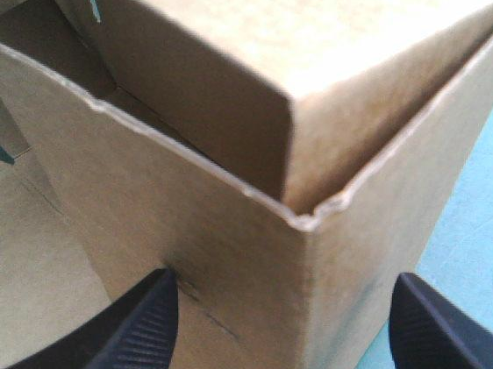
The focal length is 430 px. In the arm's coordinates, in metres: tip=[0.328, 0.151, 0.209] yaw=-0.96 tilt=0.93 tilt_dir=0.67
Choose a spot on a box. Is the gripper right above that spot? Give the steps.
Box: pixel (285, 297)
Going straight down, the gripper lands at: (284, 301)
Offset right in the image ≈ 0.003 m
Offset up in the image ≈ -0.010 m
Image right, in the arm's axes = (cos(yaw), sin(yaw)) = (cos(-0.96), sin(-0.96)) = (0.574, -0.819)
Image up, in the arm's axes = (-sin(yaw), cos(yaw)) = (0.819, 0.574)
Move = offset right × image right + offset up × image up = 0.003 × (0.574, -0.819) + (-0.010) × (0.819, 0.574) = (-0.006, -0.008) m
New position = tip + move = (0.328, 0.151) + (-0.006, -0.008) = (0.322, 0.143) m
Distance to move = √((-0.006)² + (-0.008)²) = 0.010 m
Lined up (within 0.02 m)? 0.010 < 0.02, so yes
